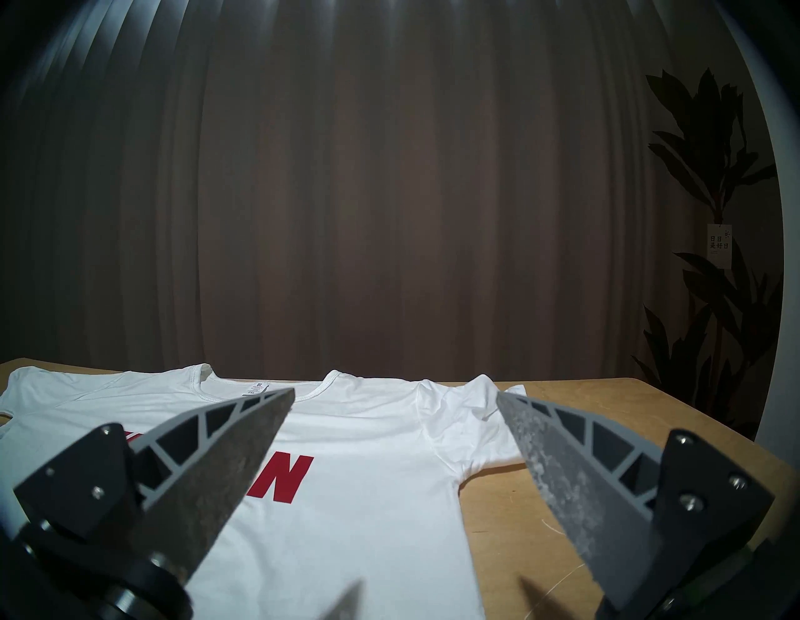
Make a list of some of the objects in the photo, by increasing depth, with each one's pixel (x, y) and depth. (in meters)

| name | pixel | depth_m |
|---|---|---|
| white t-shirt | [360, 480] | 0.227 |
| dark leafy plant | [674, 374] | 0.835 |
| grey curtain | [439, 189] | 0.973 |

